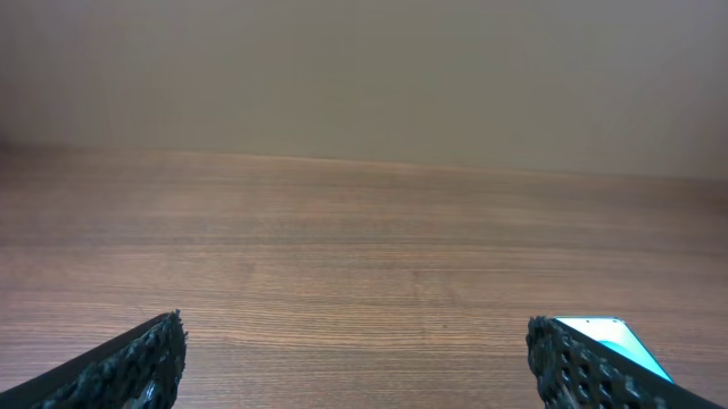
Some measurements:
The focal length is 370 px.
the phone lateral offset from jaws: Right: 0.215 metres.
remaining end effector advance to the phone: 0.171 metres.
